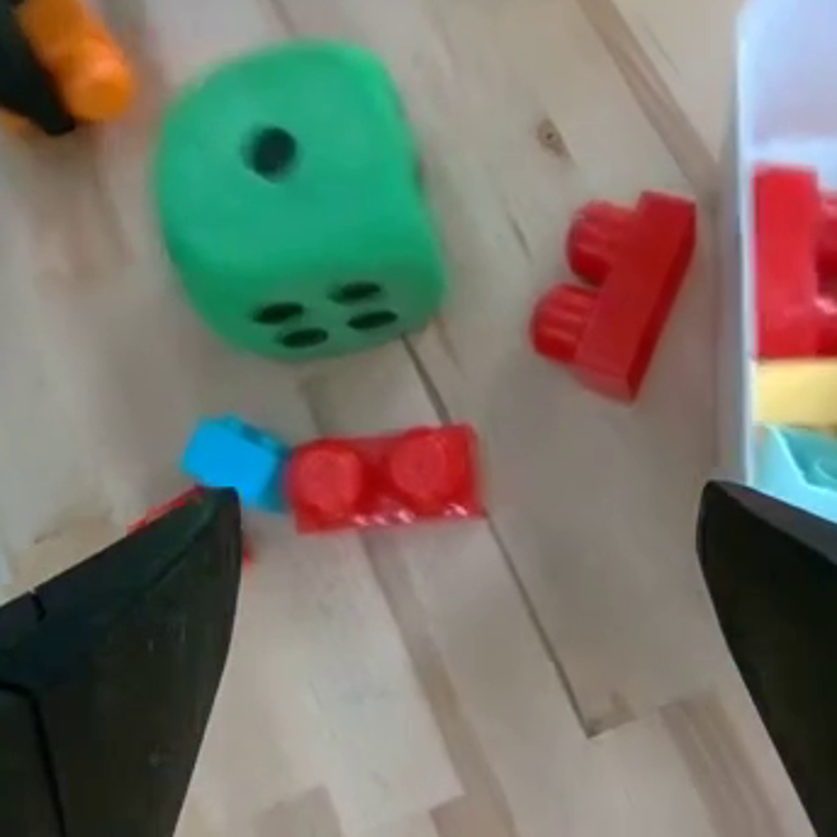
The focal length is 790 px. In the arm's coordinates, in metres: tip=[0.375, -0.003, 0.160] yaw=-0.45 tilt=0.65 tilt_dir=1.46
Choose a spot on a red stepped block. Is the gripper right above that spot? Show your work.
Red stepped block: pixel (619, 290)
Where the gripper would land: (569, 574)
Gap right in the picture ≈ 0.021 m
Gap up in the picture ≈ 0.087 m
Picture right, in the arm's axes = (cos(yaw), sin(yaw)) = (cos(-0.45), sin(-0.45)) = (0.900, -0.435)
Picture up, in the arm's axes = (-sin(yaw), cos(yaw)) = (0.435, 0.900)
Move = gap right × picture right + gap up × picture up = 0.021 × (0.900, -0.435) + 0.087 × (0.435, 0.900) = (0.057, 0.069) m
New position = tip + move = (0.375, -0.003) + (0.057, 0.069) = (0.432, 0.066) m
Length of the move = √(0.057² + 0.069²) = 0.089 m
Lined up (within 0.02 m)? 0.089 ≥ 0.02, so no
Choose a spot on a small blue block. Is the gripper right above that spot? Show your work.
Small blue block: pixel (229, 458)
Where the gripper would land: (569, 574)
Gap right in the picture ≈ -0.108 m
Gap up in the picture ≈ 0.037 m
Picture right, in the arm's axes = (cos(yaw), sin(yaw)) = (cos(-0.45), sin(-0.45)) = (0.900, -0.435)
Picture up, in the arm's axes = (-sin(yaw), cos(yaw)) = (0.435, 0.900)
Move = gap right × picture right + gap up × picture up = -0.108 × (0.900, -0.435) + 0.037 × (0.435, 0.900) = (-0.081, 0.080) m
New position = tip + move = (0.375, -0.003) + (-0.081, 0.080) = (0.294, 0.077) m
Length of the move = √((-0.081)² + 0.080²) = 0.114 m
Lined up (within 0.02 m)? 0.114 ≥ 0.02, so no
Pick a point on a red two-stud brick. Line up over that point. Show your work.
Red two-stud brick: pixel (383, 475)
Where the gripper would land: (569, 574)
Gap right in the picture ≈ -0.055 m
Gap up in the picture ≈ 0.030 m
Picture right, in the arm's axes = (cos(yaw), sin(yaw)) = (cos(-0.45), sin(-0.45)) = (0.900, -0.435)
Picture up, in the arm's axes = (-sin(yaw), cos(yaw)) = (0.435, 0.900)
Move = gap right × picture right + gap up × picture up = -0.055 × (0.900, -0.435) + 0.030 × (0.435, 0.900) = (-0.036, 0.051) m
New position = tip + move = (0.375, -0.003) + (-0.036, 0.051) = (0.339, 0.048) m
Length of the move = √((-0.036)² + 0.051²) = 0.062 m
Lined up before the move (within 0.02 m)? 0.062 ≥ 0.02, so no
